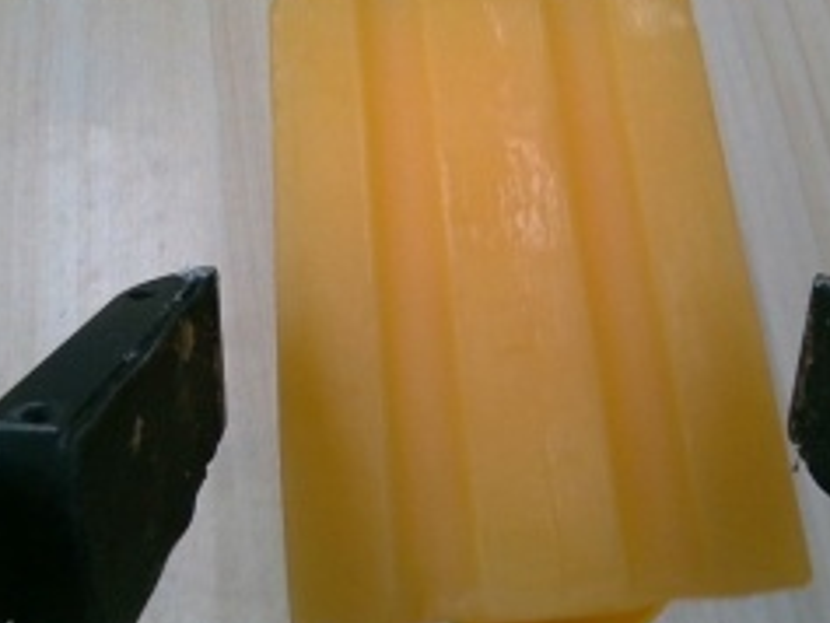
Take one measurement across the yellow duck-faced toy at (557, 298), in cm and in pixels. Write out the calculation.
True size ≈ 7.1 cm
Edges: (276, 314), (752, 288)
Size in the image = √((752 − 276)² + (314 − 288)²) = 477 px
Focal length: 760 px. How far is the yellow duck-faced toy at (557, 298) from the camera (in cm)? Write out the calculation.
Distance from the camera = focal length × true size / size in the image = 760 × 7.1 / 477 = 11.3 cm
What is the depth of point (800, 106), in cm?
21.7
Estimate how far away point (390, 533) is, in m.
0.104
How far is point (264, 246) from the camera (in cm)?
20.5
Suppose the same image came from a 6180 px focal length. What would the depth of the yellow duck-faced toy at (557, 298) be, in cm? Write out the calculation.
Distance from the camera = focal length × true size / size in the image = 6180 × 7.1 / 477 = 92.0 cm
